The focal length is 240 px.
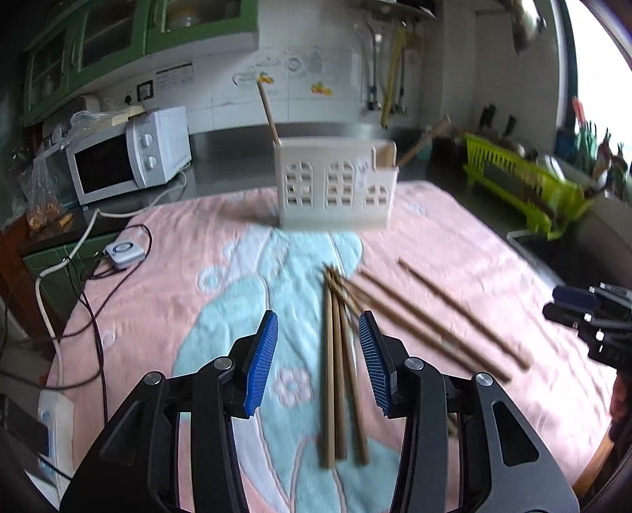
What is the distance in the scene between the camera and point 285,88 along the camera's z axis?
0.856 m

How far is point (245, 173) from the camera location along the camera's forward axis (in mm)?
718

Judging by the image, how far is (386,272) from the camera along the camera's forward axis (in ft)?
1.059

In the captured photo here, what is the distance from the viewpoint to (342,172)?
0.347m

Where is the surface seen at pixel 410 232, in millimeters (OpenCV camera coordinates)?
(162, -41, 409)

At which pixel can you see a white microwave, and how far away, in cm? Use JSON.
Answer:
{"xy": [126, 157], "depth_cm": 54.6}

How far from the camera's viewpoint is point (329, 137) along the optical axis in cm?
101.3

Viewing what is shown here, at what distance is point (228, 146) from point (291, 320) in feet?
3.090

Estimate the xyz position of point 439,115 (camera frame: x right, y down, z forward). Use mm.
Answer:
(557, -647, 891)

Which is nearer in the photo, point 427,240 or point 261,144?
point 427,240

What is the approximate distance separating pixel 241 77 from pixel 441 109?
0.897 meters

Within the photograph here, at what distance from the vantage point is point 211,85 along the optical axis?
2.516 feet

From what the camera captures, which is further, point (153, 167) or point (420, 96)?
point (420, 96)

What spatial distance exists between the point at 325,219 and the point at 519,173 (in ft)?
2.006

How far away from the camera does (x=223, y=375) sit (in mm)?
65

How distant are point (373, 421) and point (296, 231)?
30.5 cm

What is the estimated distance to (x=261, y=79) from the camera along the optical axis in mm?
809

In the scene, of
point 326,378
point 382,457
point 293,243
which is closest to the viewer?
point 382,457
